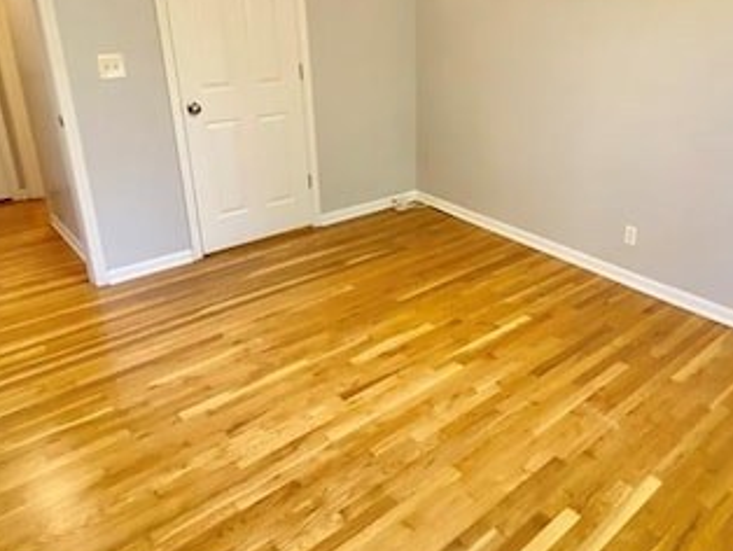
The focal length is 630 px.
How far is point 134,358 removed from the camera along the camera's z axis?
307cm

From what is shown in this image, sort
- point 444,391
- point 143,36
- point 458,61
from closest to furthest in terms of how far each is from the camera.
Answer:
point 444,391 < point 143,36 < point 458,61

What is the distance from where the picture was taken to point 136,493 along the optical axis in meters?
2.33

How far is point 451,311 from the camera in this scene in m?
3.27

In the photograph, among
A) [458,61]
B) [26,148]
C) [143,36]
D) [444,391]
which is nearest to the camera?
[444,391]

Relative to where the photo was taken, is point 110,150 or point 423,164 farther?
point 423,164

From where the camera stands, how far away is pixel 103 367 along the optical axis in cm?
302

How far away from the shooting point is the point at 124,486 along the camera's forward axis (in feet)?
7.77

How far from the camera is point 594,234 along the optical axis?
354 centimetres

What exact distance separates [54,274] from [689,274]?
3518 mm

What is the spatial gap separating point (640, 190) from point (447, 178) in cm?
159

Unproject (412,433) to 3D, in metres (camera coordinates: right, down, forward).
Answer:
(0.20, 0.58, 2.47)

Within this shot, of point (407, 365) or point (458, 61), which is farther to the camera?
point (458, 61)

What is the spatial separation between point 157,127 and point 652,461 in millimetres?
2982

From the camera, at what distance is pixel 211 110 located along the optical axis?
377cm

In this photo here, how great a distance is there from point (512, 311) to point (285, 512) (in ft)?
5.11

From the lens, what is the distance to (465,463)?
2.30 meters

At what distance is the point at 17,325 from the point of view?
3.40 m

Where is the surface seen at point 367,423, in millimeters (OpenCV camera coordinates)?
(32, 557, 2541)

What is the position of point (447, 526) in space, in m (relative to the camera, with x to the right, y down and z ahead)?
(0.28, 0.78, 2.07)

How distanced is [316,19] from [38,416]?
2583mm

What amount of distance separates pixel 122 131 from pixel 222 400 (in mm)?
1657

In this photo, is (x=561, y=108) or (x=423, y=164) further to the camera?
(x=423, y=164)
